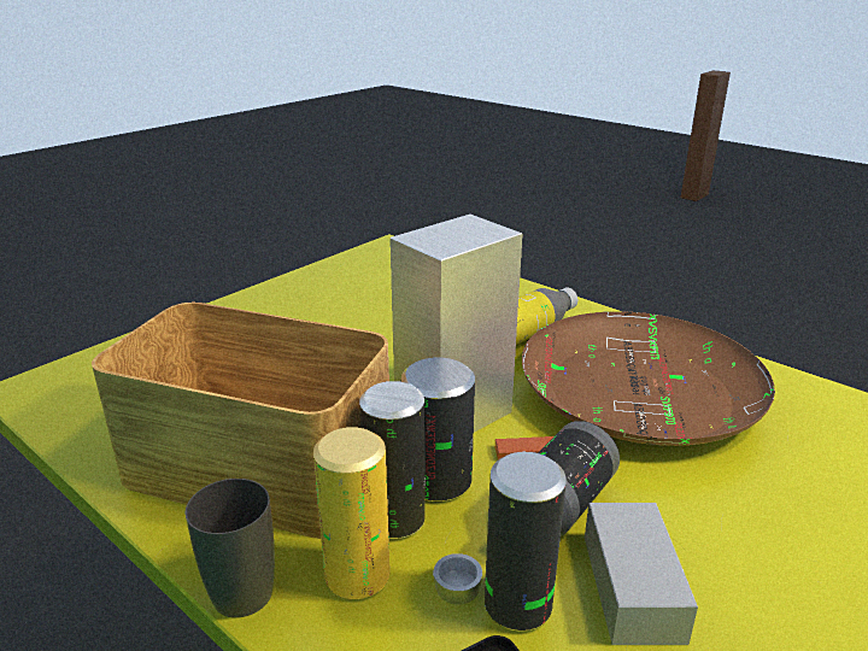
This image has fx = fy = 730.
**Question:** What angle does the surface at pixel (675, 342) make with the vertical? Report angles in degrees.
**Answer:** ~59°.

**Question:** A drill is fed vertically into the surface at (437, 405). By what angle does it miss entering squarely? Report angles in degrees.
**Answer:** ~90°.

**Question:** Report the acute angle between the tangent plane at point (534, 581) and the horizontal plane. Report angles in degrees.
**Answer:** ~90°.

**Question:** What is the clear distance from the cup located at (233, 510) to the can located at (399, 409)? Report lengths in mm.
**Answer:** ~88 millimeters.

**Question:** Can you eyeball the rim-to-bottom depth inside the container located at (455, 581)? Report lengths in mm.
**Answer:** ~13 millimeters.

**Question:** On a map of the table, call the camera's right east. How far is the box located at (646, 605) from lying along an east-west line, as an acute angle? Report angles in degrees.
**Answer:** ~90°.

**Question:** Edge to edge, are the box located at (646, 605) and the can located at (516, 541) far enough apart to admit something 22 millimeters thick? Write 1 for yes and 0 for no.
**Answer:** 1

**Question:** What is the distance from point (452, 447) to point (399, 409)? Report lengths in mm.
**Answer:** ~93 millimeters.

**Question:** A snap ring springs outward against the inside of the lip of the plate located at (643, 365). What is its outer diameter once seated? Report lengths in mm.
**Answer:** ~274 millimeters.

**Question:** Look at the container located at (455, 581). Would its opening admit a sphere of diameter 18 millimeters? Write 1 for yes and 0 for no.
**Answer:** 1

